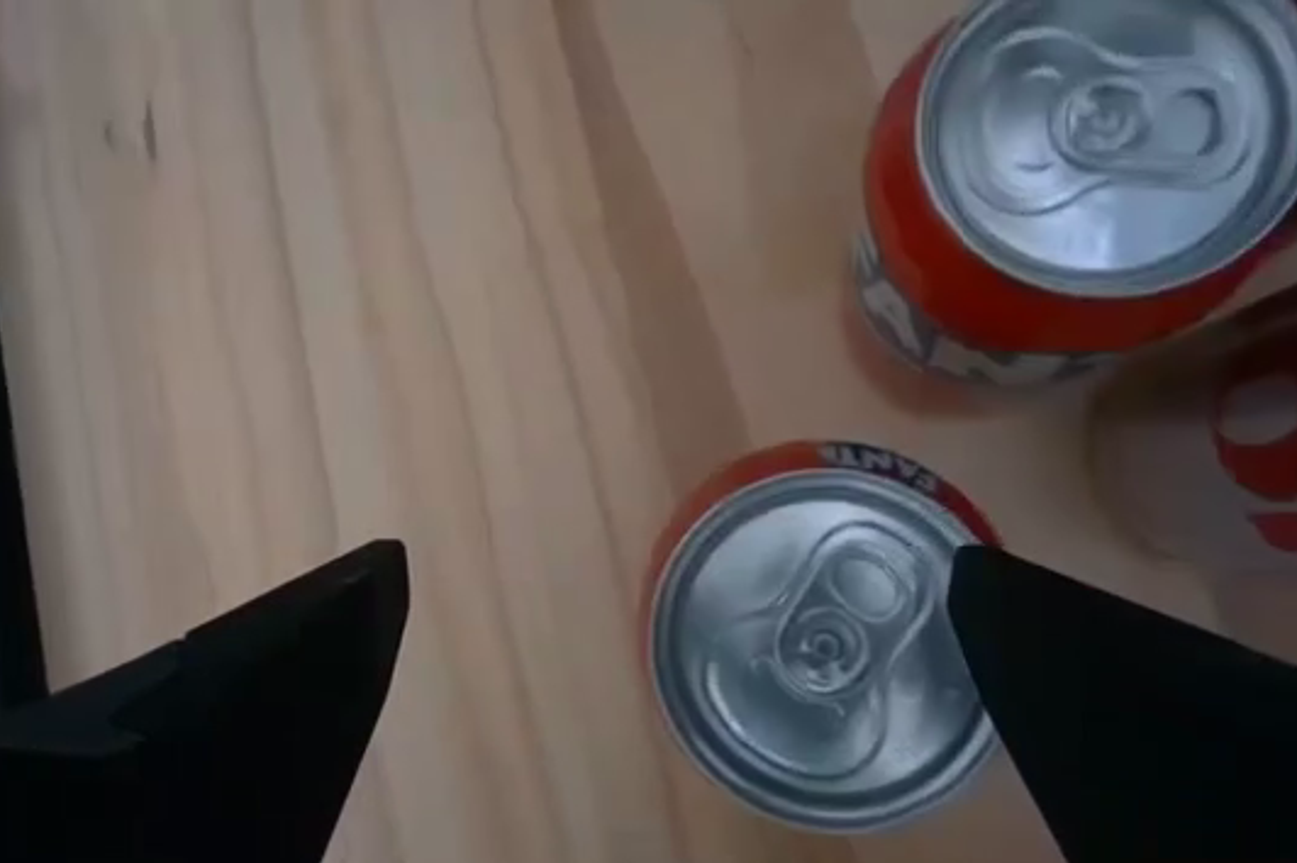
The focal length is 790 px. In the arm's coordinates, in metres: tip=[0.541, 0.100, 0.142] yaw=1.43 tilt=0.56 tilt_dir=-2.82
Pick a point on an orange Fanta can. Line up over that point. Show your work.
Orange Fanta can: at (822, 639)
Where the gripper would land: (709, 580)
Offset right in the image ≈ 0.017 m
Offset up in the image ≈ -0.010 m
Image right, in the arm's axes = (cos(yaw), sin(yaw)) = (cos(1.43), sin(1.43)) = (0.140, 0.990)
Image up, in the arm's axes = (-sin(yaw), cos(yaw)) = (-0.990, 0.140)
Move = offset right · image right + offset up · image up = 0.017 · (0.140, 0.990) + (-0.010) · (-0.990, 0.140) = (0.012, 0.015) m
Target = tip + move = (0.541, 0.100) + (0.012, 0.015) = (0.553, 0.115) m
Distance to move = √(0.012² + 0.015²) = 0.019 m
Lined up before moving (within 0.02 m)? 0.019 < 0.02, so yes
